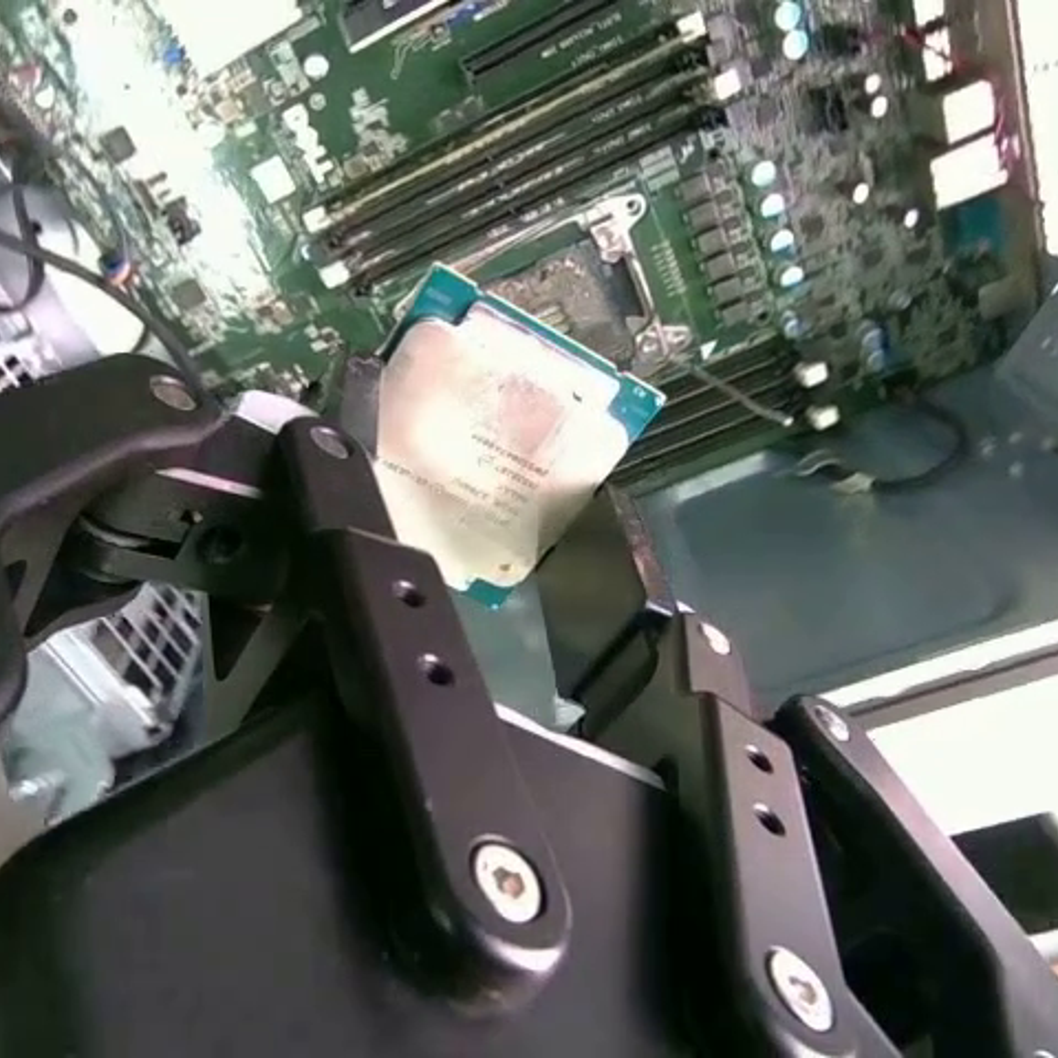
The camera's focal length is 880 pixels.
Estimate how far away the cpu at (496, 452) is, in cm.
15.7
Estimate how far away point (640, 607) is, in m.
0.131
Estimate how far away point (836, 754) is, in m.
0.111
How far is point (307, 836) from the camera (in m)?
0.068
